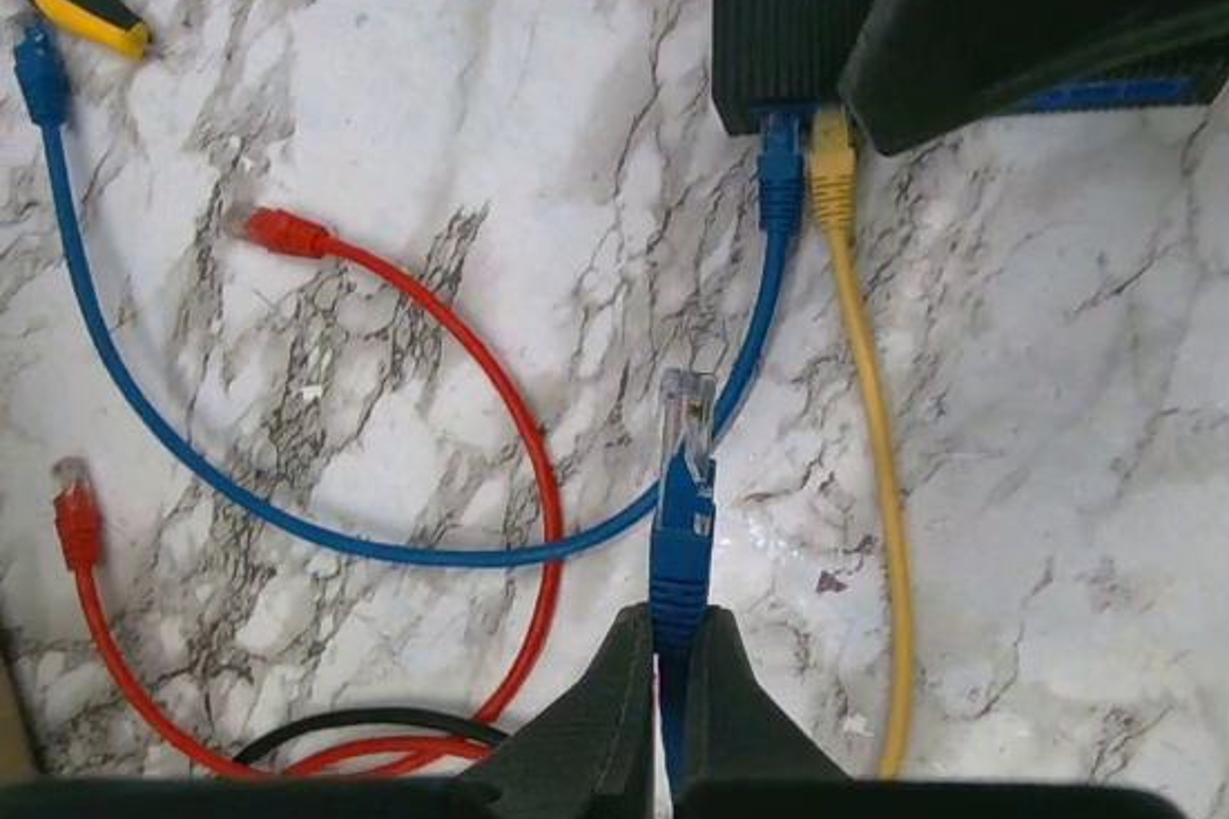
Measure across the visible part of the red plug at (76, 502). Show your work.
Physical size ≈ 4.5 cm
Edges: (71, 457), (84, 573)
Apparent size = √((84 - 71)² + (573 - 457)²) = 117 px
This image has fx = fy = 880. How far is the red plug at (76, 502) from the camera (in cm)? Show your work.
Distance from the camera = focal length · physical size / apparent size = 880 · 4.5 / 117 = 33.8 cm
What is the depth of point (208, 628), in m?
0.330
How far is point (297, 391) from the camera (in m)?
0.315
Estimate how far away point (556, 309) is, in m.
0.292
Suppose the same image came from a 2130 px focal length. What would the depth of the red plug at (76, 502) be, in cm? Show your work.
Distance from the camera = focal length · physical size / apparent size = 2130 · 4.5 / 117 = 81.9 cm
